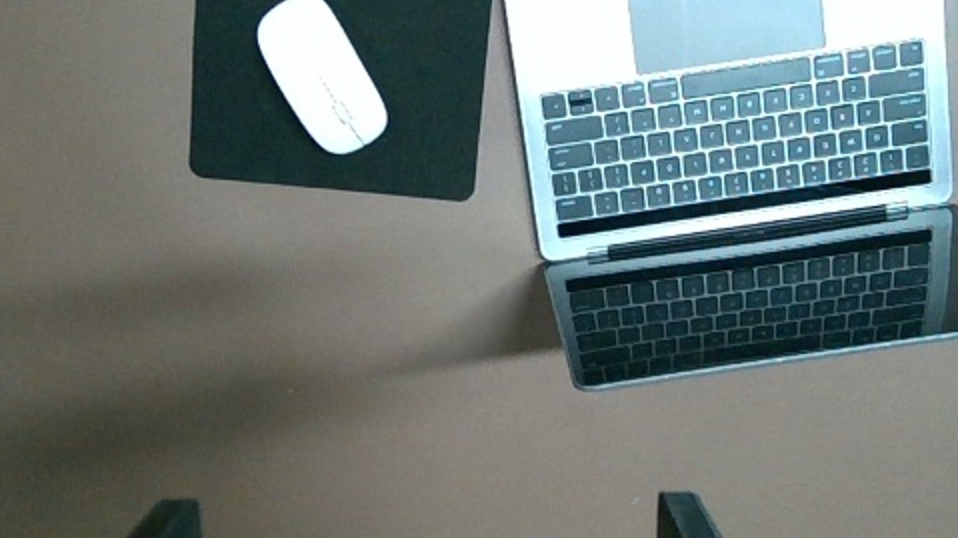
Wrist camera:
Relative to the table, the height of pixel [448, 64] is 0.000 m.
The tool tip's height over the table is 0.405 m.
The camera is 0.558 m above the table.
